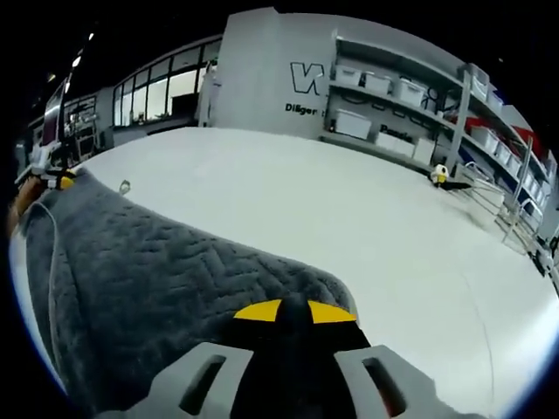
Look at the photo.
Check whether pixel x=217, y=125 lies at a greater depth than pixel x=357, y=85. Yes
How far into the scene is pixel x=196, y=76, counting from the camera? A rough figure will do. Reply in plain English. Roughly 266 cm.
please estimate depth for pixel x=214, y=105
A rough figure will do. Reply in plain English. Pixel x=214, y=105 sits about 219 cm away.
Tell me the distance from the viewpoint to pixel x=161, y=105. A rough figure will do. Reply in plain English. 318 cm.
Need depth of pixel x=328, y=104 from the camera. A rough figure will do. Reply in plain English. 201 cm.
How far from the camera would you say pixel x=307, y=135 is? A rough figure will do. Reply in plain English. 236 cm from the camera.
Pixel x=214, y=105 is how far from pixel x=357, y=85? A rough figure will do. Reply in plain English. Looks like 198 cm.
